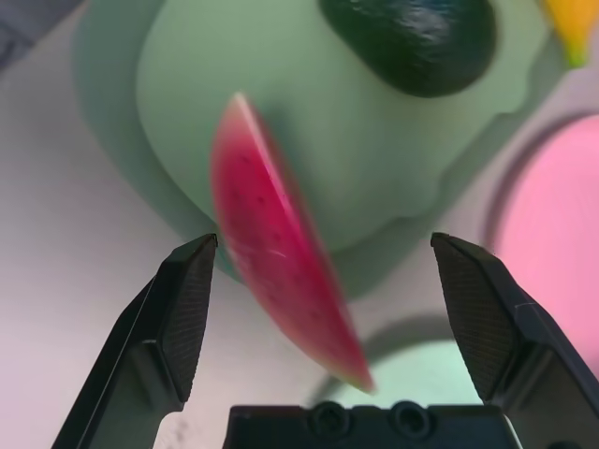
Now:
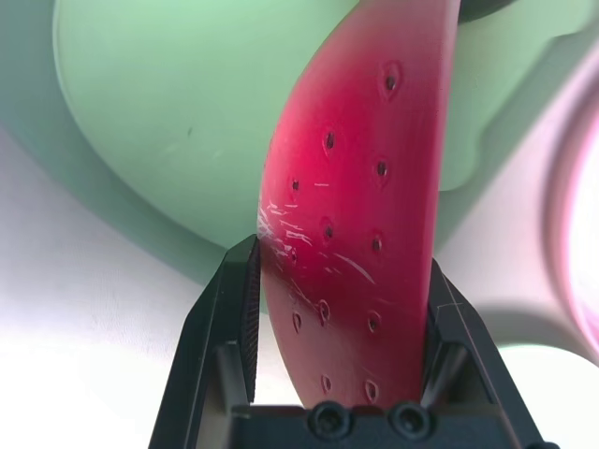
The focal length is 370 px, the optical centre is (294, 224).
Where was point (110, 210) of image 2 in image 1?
[158, 202]
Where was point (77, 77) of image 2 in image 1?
[148, 98]
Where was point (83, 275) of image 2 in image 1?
[128, 252]
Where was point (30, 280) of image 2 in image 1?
[85, 252]
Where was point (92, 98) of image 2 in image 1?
[157, 115]
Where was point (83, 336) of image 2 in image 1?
[119, 303]
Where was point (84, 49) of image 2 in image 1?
[157, 78]
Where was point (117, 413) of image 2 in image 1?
hidden
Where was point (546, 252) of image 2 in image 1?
hidden
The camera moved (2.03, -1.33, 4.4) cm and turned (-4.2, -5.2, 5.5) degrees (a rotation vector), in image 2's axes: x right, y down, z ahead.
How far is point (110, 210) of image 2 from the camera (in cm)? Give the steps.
Same point in image 1: (158, 202)
Lens distortion: small
Corrected for the turn = (158, 202) rotated by (4.2, 5.2, -5.5) degrees = (192, 187)
Shift in x = 192 − 110 = 82 px
Pixels from centre = 192 − 294 = -102 px
Depth = (focal length × move right − pixels from centre × move ahead) / shift = (370 × 2.03 − (-102) × 4.4) / 82 = (751.1 − (-448.8)) / 82 = 1199.9 / 82 = 14.6 cm
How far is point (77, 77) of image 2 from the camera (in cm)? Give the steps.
Same point in image 1: (148, 98)
Lens distortion: small
Corrected for the turn = (148, 98) rotated by (4.2, 5.2, -5.5) degrees = (170, 85)
Shift in x = 170 − 77 = 93 px
Pixels from centre = 170 − 294 = -124 px
Depth = (focal length × move right − pixels from centre × move ahead) / shift = (370 × 2.03 − (-124) × 4.4) / 93 = (751.1 − (-545.6)) / 93 = 1296.7 / 93 = 13.9 cm
